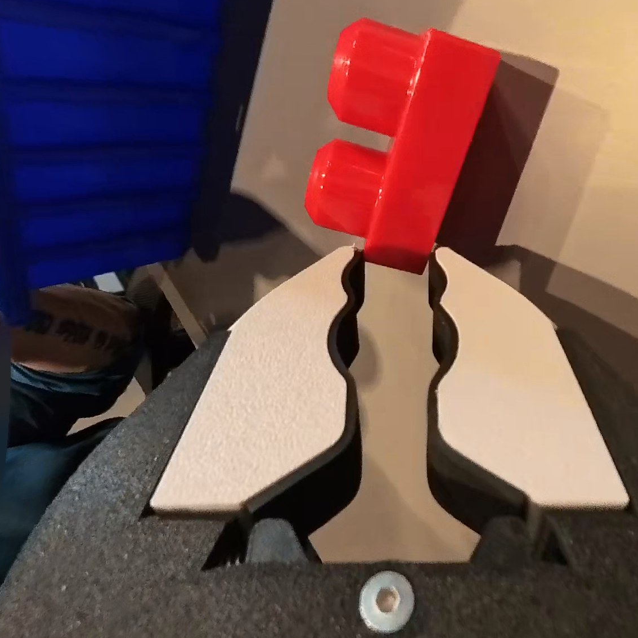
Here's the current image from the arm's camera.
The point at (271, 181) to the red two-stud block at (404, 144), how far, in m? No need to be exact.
Somewhere around 0.12 meters.

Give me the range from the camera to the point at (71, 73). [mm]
Its depth is about 208 millimeters.

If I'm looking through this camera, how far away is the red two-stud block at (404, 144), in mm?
Somewhere near 116 millimeters.

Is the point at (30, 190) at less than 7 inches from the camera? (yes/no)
no

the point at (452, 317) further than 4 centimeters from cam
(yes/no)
yes

